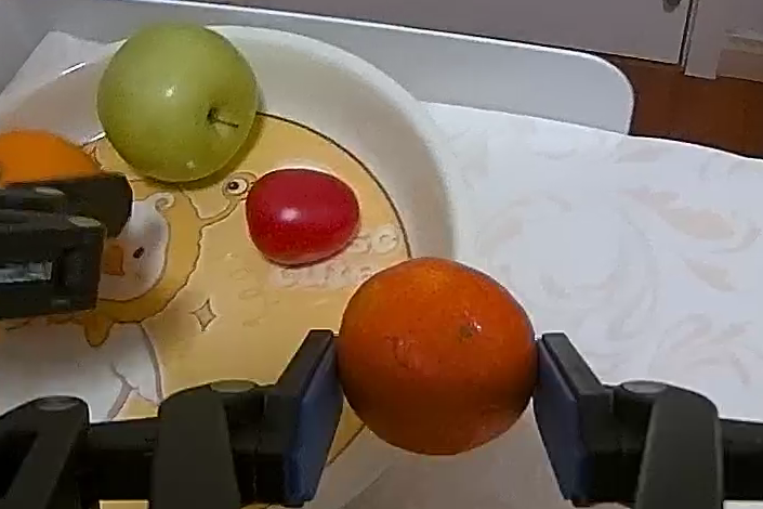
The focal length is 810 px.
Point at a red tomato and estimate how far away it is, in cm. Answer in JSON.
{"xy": [303, 214], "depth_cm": 25.0}
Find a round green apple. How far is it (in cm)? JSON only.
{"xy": [178, 98], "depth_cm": 25.7}
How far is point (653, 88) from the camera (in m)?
1.376
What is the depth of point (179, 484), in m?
0.073
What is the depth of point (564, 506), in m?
0.211
